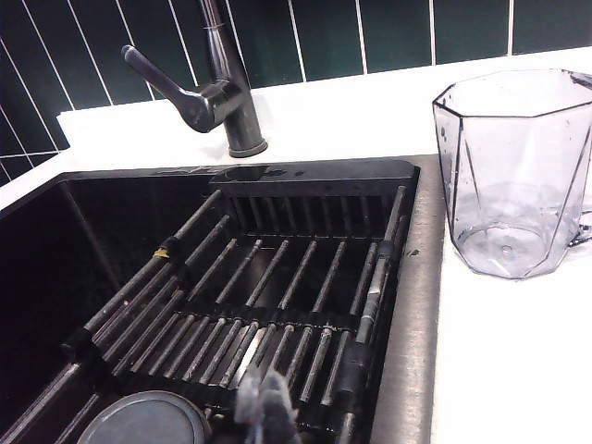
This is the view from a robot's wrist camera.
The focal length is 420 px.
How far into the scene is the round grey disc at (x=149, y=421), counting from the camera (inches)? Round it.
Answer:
11
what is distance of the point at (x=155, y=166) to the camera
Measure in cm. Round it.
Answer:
55
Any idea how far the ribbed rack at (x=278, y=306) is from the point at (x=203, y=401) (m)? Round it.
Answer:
0.10
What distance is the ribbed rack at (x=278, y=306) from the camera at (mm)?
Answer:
368
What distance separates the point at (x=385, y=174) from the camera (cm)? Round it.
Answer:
38
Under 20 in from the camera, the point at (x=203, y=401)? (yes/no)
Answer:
yes
